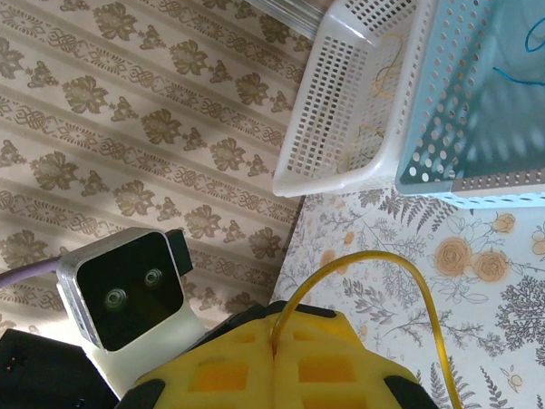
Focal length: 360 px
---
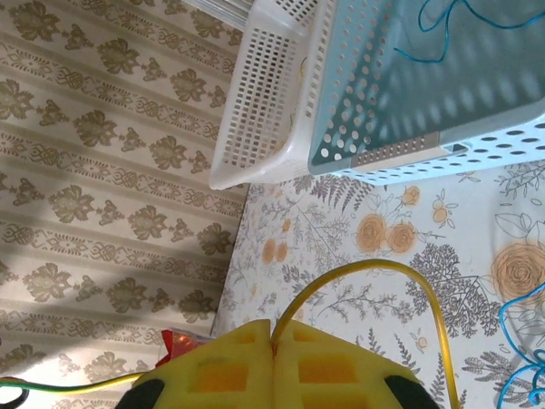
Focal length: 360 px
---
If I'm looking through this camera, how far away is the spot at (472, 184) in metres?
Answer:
About 0.273 m.
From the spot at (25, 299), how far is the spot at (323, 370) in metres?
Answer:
About 0.685 m.
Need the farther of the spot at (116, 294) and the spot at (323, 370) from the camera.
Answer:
The spot at (116, 294).
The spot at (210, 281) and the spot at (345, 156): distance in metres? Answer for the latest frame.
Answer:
About 0.476 m.
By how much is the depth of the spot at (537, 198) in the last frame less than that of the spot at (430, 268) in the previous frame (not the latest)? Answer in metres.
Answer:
0.134 m.
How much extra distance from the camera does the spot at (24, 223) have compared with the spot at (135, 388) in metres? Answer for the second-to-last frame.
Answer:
About 0.519 m.
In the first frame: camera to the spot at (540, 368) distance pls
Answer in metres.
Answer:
About 0.252 m.
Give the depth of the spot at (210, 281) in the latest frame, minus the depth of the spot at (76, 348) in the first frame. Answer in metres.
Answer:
0.521 m.
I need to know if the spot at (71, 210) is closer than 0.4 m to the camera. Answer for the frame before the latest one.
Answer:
No.
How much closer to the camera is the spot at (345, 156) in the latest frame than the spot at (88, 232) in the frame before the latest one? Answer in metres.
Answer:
0.265 m.
